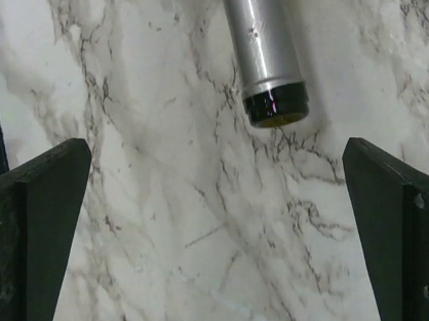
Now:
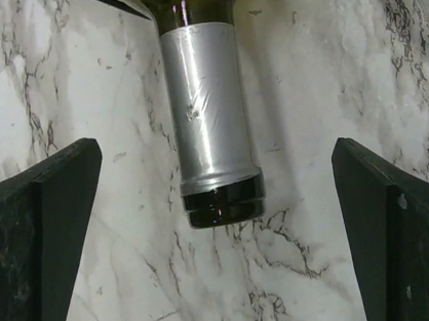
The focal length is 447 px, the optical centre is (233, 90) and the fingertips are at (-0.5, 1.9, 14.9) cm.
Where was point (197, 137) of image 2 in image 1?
[255, 52]
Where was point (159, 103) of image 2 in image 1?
[205, 54]
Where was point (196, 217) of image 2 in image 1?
[256, 111]
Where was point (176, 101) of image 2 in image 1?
[236, 26]
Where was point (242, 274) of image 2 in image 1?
[281, 188]
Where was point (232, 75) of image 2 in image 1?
[280, 10]
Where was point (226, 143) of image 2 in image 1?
[278, 57]
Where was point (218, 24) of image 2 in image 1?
out of view
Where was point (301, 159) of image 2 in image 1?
[328, 90]
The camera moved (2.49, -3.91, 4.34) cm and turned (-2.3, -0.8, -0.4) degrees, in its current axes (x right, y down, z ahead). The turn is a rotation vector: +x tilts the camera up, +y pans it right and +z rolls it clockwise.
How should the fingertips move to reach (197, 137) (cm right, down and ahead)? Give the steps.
Match in image 1: (255, 52)
Lens distortion: small
Without the rotation = (255, 52) rotated by (2.3, 0.8, 0.4) degrees = (262, 34)
Parallax in y = 34 - 137 = -103 px
Pixels from centre = 34 - 90 = -56 px
Depth = (focal length * move down - pixels from centre * move ahead) / parallax = (447 * (-3.91) - (-56) * 4.34) / (-103) = (-1747.77 - (-243.04)) / (-103) = -1504.73 / (-103) = 14.6 cm
Right of the camera = (x - centre x) * depth / focal length = (197 - 233) * 14.6 / 447 = -1.2 cm
Down from the camera = (y - centre y) * depth / focal length = (137 - 90) * 14.6 / 447 = 1.5 cm
Offset = (right, down, depth) - fingertips = (-1.2, 1.5, 14.6) - (-0.5, 1.9, 14.9) = (-0.7, -0.4, -0.3) cm
Would closing now pinch that exact spot? yes
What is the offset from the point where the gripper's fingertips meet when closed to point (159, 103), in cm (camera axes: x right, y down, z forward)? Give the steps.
Match in image 1: (205, 54)
Lens distortion: small
Without the rotation = (205, 54) rotated by (2.3, 0.8, 0.4) degrees = (211, 36)
Parallax in y = 36 - 103 = -67 px
Pixels from centre = 36 - 90 = -54 px
Depth = (focal length * move down - pixels from centre * move ahead) / parallax = (447 * (-3.91) - (-54) * 4.34) / (-67) = (-1747.77 - (-234.36)) / (-67) = -1513.41 / (-67) = 22.6 cm
Right of the camera = (x - centre x) * depth / focal length = (159 - 233) * 22.6 / 447 = -3.7 cm
Down from the camera = (y - centre y) * depth / focal length = (103 - 90) * 22.6 / 447 = 0.7 cm
Offset = (right, down, depth) - fingertips = (-3.7, 0.7, 22.6) - (-0.5, 1.9, 14.9) = (-3.2, -1.2, 7.7) cm
Would closing now pinch that exact spot? no
